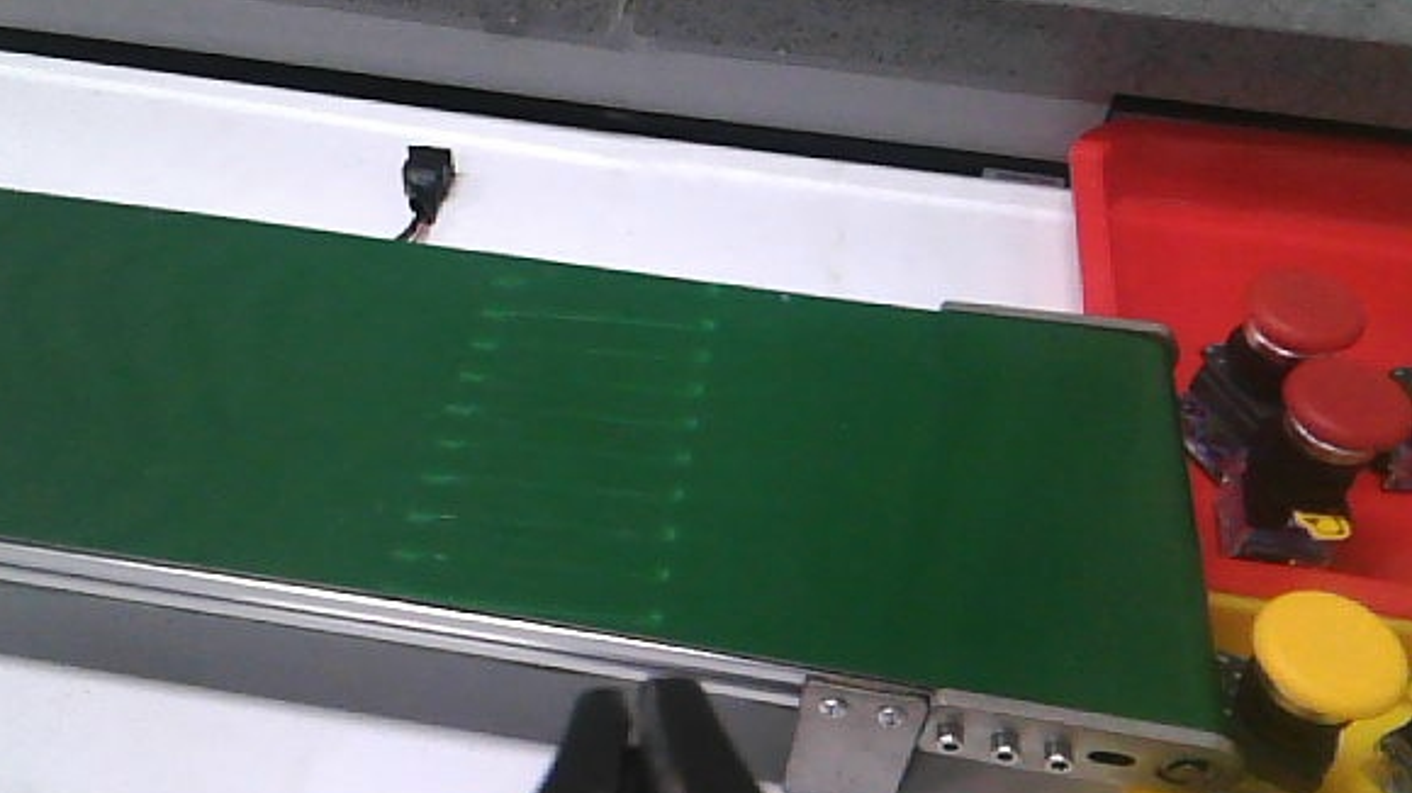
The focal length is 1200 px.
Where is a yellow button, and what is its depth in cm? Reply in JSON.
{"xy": [1330, 655], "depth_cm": 31.8}
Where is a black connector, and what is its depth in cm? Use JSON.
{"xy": [427, 169], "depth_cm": 55.1}
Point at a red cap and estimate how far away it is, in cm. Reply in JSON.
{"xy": [1347, 405], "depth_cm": 37.4}
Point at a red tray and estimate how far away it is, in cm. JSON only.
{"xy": [1189, 210], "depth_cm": 54.9}
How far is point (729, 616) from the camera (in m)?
0.334
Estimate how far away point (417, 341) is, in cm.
40.0
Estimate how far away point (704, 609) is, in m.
0.335
